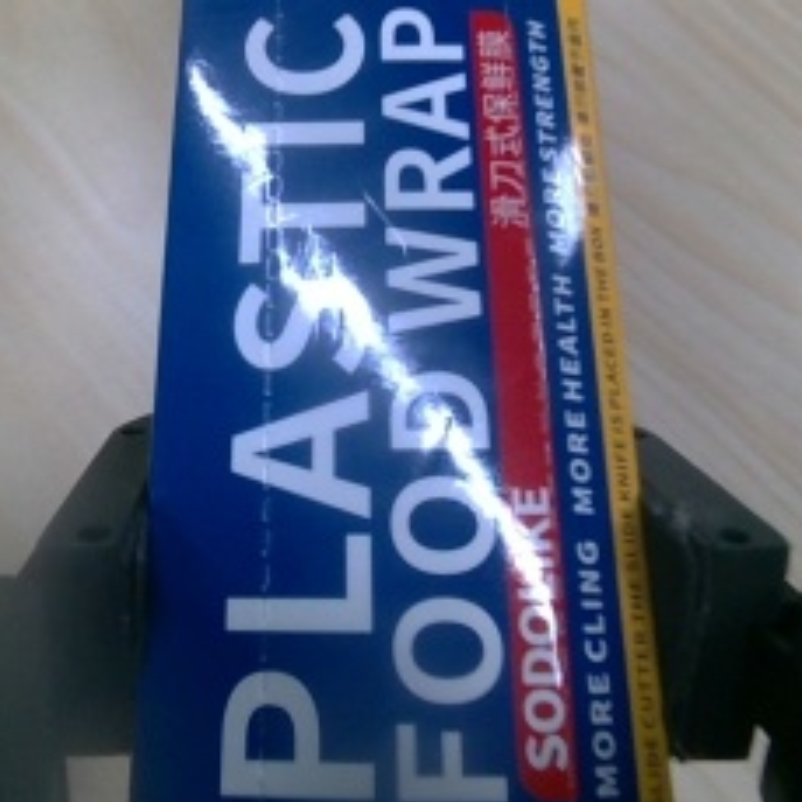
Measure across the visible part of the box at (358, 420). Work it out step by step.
Real span ≈ 4.4 cm
Edge pixels: (155, 420), (628, 420)
Span in pixels = 628 − 155 = 473 px
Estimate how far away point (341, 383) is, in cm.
7.0
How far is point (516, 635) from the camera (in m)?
0.06
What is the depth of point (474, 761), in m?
0.06
